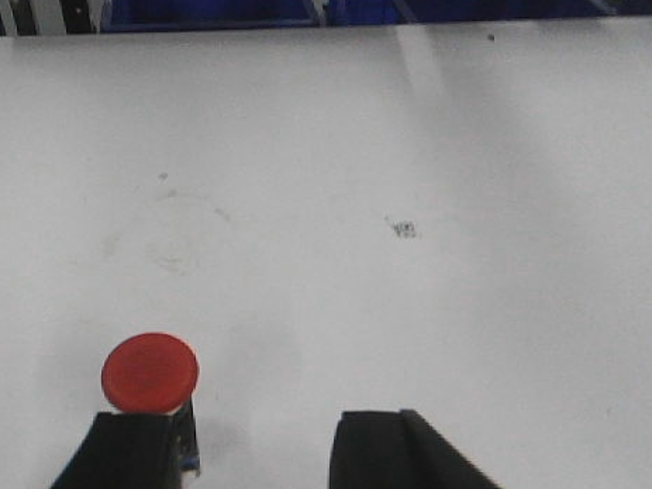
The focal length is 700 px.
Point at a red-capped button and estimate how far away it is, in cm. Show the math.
Location: (151, 371)
Edge pixels: (102, 373), (199, 373)
Size in the image = 199 - 102 = 97 px
Actual size ≈ 3.8 cm
Distance = focal length · actual size / size in the image = 700 · 3.8 / 97 = 27.4 cm
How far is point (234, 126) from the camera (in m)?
0.50
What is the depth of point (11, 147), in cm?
47.6
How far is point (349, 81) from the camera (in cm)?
53.4
